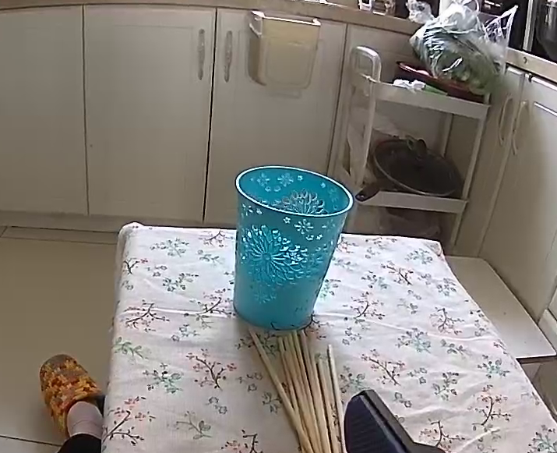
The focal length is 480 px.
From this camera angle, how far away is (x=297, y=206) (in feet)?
1.958

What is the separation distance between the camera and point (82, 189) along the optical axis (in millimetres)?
1392

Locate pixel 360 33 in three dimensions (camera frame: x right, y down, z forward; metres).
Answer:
(0.258, -0.541, 1.288)

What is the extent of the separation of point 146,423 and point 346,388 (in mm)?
213

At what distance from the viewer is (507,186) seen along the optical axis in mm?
1131

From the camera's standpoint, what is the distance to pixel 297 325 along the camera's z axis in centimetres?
56.3

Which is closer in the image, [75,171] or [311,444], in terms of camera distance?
[311,444]

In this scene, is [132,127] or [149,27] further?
[132,127]

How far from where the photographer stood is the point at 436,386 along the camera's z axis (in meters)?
0.509

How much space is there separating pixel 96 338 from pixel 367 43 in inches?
42.66

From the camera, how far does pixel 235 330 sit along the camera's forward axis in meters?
0.543

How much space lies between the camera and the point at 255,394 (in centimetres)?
45.7

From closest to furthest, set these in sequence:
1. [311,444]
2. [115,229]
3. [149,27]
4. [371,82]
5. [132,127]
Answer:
1. [311,444]
2. [371,82]
3. [149,27]
4. [132,127]
5. [115,229]

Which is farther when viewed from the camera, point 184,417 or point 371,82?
point 371,82

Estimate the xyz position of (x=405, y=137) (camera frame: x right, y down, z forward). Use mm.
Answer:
(386, -261, 1382)

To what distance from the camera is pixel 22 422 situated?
79.6 centimetres

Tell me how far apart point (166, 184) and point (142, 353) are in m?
1.009

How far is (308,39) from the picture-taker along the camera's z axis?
45.59 inches

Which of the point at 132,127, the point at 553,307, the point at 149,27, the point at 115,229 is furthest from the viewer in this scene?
the point at 115,229

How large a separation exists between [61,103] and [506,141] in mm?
1226

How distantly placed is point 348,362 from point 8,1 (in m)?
1.261

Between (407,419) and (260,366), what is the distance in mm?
169

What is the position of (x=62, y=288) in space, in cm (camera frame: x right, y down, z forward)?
(-57.9, 16.8, 119.5)
